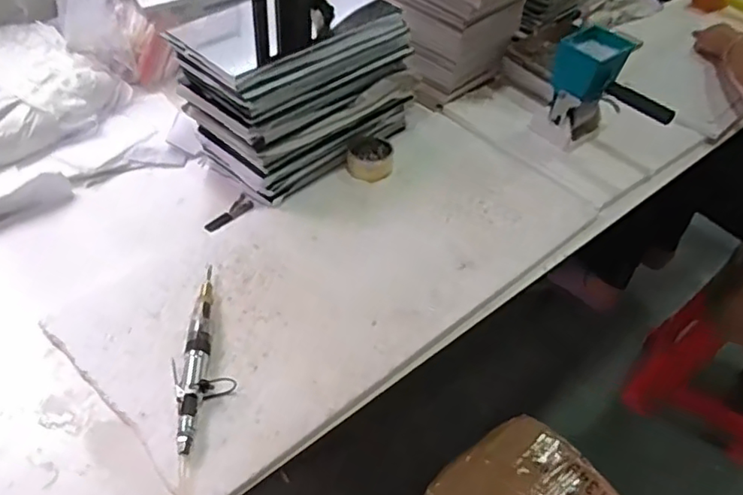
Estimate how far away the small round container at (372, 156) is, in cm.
108.0
